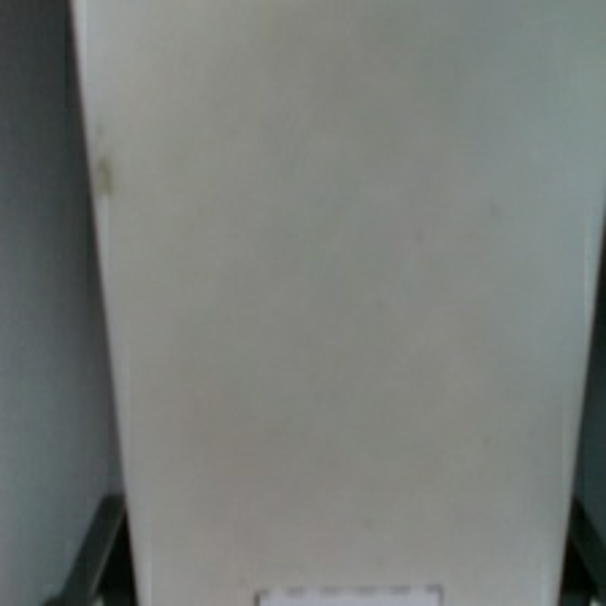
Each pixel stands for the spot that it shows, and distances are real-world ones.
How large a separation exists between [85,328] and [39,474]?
23mm

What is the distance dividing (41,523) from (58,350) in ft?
0.080

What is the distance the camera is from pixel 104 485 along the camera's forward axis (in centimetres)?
9.3

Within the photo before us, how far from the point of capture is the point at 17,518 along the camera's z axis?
93mm

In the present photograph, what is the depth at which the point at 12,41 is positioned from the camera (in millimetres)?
76

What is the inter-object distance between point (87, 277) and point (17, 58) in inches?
0.98

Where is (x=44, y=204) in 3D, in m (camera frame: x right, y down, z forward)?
(-0.050, -0.010, 0.081)

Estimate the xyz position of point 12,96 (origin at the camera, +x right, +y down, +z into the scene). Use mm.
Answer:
(-53, -21, 77)

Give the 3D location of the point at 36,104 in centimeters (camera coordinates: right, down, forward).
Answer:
(-4.9, -2.0, 7.8)

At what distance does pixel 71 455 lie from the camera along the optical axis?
9.1cm

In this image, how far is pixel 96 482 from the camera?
9.2cm

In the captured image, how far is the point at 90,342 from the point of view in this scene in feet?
0.284

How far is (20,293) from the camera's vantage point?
84 mm

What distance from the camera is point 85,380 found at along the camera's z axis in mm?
88

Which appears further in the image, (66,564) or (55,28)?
(66,564)

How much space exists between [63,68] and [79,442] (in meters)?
0.043

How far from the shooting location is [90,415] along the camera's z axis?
8.9cm
